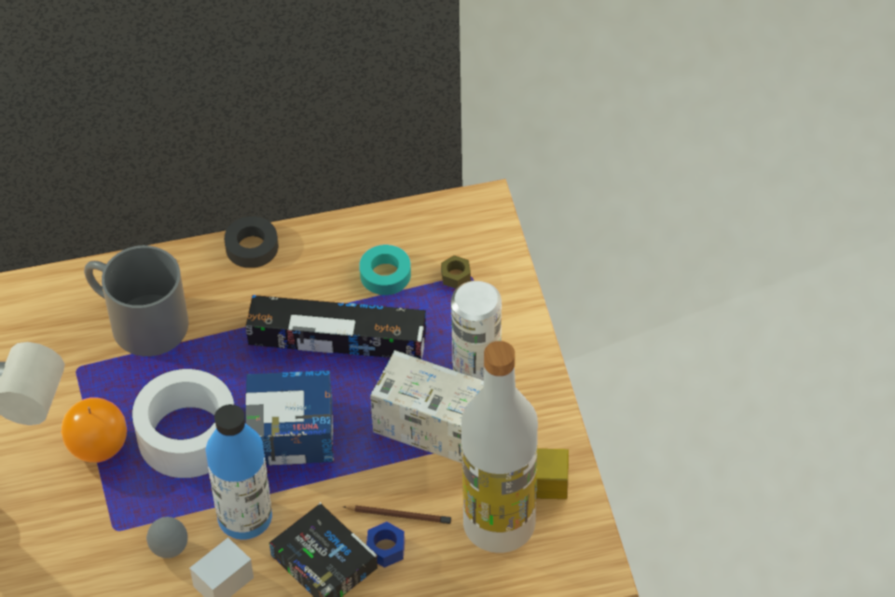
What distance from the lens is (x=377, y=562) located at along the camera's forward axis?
2482 millimetres

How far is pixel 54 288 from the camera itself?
2723 millimetres

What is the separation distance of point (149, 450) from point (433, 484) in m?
0.303

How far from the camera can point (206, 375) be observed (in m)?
2.587

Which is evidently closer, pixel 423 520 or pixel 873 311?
pixel 423 520

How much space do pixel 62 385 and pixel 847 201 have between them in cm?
165.5

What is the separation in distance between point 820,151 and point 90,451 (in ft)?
5.793

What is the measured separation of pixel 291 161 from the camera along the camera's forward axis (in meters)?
3.137

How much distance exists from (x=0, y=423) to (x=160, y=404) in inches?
7.05

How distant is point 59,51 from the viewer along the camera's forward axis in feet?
9.465

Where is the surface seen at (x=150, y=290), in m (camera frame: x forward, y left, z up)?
(2.704, 0.335, 0.009)

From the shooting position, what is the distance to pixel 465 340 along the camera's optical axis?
2556 millimetres

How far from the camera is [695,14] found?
4136mm

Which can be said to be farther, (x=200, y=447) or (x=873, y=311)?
(x=873, y=311)

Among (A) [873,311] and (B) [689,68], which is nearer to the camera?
(A) [873,311]

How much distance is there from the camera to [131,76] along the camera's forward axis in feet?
9.663

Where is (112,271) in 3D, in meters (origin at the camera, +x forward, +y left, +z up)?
(2.644, 0.369, 0.029)
